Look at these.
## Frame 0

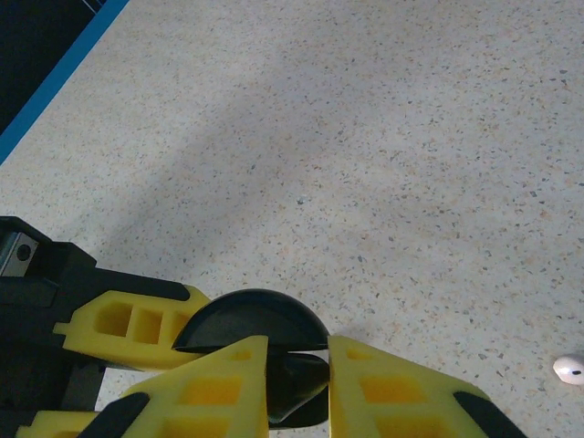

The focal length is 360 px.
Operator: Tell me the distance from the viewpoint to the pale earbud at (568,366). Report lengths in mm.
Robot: 188 millimetres
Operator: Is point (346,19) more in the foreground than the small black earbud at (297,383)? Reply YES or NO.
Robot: NO
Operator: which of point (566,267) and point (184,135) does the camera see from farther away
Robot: Point (184,135)
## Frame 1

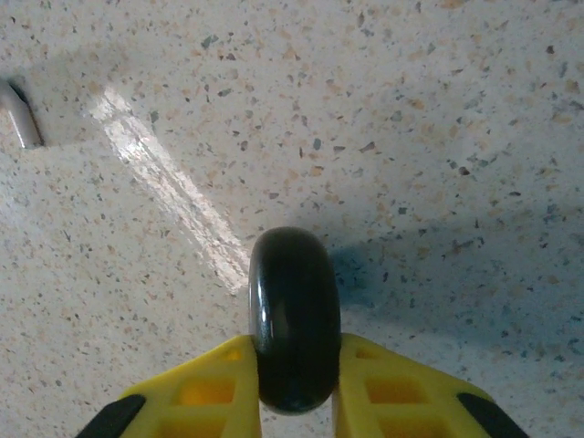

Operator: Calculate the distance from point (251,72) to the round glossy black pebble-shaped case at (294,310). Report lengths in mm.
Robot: 75 millimetres
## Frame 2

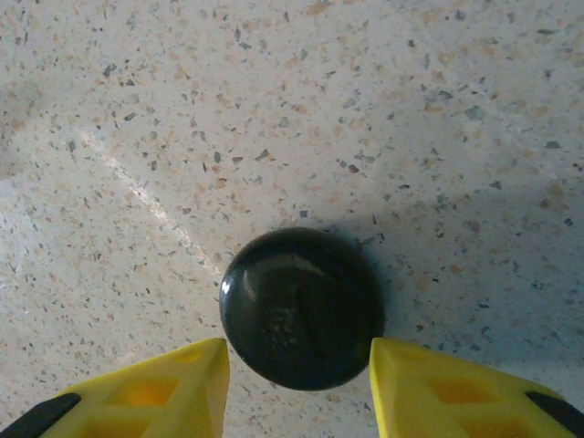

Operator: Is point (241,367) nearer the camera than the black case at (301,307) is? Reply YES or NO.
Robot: NO
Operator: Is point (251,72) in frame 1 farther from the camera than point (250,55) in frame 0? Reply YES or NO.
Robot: NO
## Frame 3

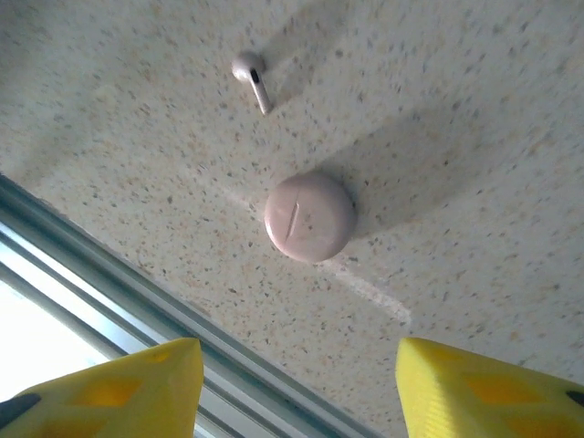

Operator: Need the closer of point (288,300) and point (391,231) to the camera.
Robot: Point (391,231)
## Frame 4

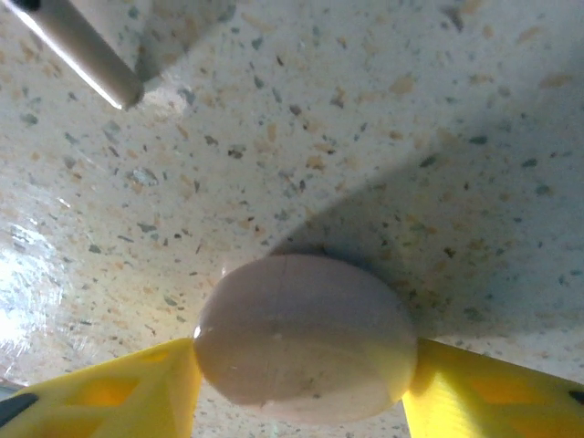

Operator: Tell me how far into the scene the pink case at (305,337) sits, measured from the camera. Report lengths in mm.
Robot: 64 millimetres
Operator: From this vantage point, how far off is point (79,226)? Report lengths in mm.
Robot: 82 millimetres
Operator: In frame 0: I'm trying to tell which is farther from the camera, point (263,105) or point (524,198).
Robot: Point (263,105)
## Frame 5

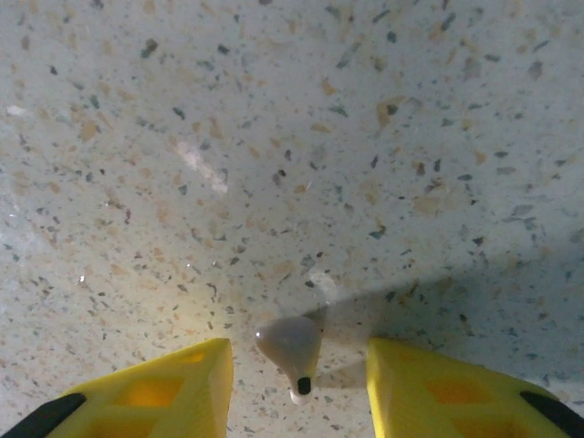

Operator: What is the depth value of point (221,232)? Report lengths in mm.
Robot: 85 millimetres
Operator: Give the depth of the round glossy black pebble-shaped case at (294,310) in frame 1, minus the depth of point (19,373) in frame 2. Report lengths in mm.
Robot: -93 millimetres
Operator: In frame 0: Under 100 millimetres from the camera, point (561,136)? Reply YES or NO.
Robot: NO
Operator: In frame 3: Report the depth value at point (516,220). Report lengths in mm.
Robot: 176 millimetres
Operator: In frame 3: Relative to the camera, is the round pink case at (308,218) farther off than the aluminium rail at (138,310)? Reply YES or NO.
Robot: NO
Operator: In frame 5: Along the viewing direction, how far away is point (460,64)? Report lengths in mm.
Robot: 60 millimetres
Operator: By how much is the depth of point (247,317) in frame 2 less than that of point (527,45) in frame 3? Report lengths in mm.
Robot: 54 millimetres
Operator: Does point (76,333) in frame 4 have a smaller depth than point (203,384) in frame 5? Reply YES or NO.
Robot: NO
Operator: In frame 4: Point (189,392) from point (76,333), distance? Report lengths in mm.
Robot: 53 millimetres
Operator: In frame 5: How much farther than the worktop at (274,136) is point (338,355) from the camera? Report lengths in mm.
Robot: 23 millimetres
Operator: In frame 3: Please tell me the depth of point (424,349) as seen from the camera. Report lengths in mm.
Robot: 80 millimetres
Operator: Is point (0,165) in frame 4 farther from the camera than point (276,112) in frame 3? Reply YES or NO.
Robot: NO
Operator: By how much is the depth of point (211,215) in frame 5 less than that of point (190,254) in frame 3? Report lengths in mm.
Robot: 159 millimetres
